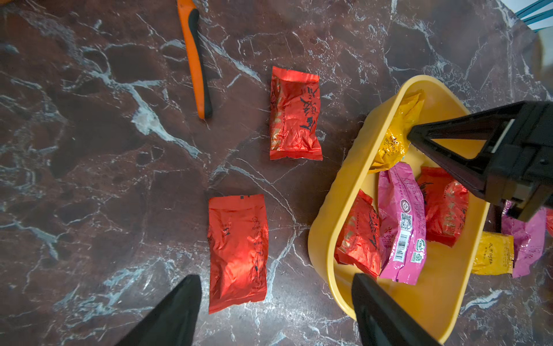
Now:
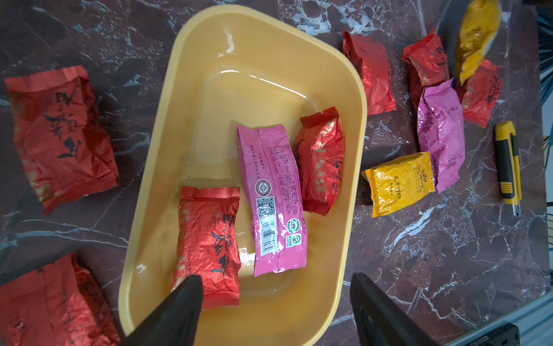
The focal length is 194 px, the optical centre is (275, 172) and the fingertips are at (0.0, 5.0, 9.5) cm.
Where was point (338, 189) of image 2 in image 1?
[460, 230]
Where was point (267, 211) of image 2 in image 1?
[405, 225]
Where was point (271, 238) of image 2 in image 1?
[402, 249]
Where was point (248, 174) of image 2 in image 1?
[395, 192]
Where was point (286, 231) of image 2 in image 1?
[414, 247]
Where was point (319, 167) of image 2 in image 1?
[450, 207]
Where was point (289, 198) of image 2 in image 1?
[421, 221]
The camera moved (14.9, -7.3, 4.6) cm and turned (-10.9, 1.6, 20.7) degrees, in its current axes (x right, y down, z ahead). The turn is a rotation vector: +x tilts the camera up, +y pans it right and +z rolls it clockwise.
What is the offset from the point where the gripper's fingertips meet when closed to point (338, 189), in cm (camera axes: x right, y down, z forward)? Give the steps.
In image 1: (460, 230)
Lens distortion: small
Without the rotation = (460, 230) rotated by (10.9, -1.6, -20.7) degrees = (451, 126)
Shift in x = 451 - 338 = 113 px
Pixels from centre = 451 - 275 = 176 px
Depth = (focal length * move right - pixels from centre * move ahead) / shift = (194 * 14.9 - 176 * 4.6) / 113 = (2890.6 - 809.6) / 113 = 2081 / 113 = 18.4 cm
Right of the camera = (x - centre x) * depth / focal length = (338 - 275) * 18.4 / 194 = 6.0 cm
Down from the camera = (y - centre y) * depth / focal length = (189 - 172) * 18.4 / 194 = 1.6 cm
Offset = (right, down, depth) - fingertips = (6.0, 1.6, 18.4) - (0.0, 5.0, 9.5) = (6.0, -3.4, 8.9) cm
If I closed now, would that point be between the fingertips? no
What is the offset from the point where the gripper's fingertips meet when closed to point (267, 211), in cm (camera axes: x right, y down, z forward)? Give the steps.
In image 1: (405, 225)
Lens distortion: small
Without the rotation = (405, 225) rotated by (10.9, -1.6, -20.7) degrees = (400, 141)
Shift in x = 400 - 267 = 133 px
Pixels from centre = 400 - 275 = 125 px
Depth = (focal length * move right - pixels from centre * move ahead) / shift = (194 * 14.9 - 125 * 4.6) / 133 = (2890.6 - 575) / 133 = 2315.6 / 133 = 17.4 cm
Right of the camera ~ -0.8 cm
Down from the camera ~ 3.3 cm
Offset = (right, down, depth) - fingertips = (-0.8, 3.3, 17.4) - (0.0, 5.0, 9.5) = (-0.8, -1.7, 7.9) cm
If I closed now, would that point be between the fingertips? no
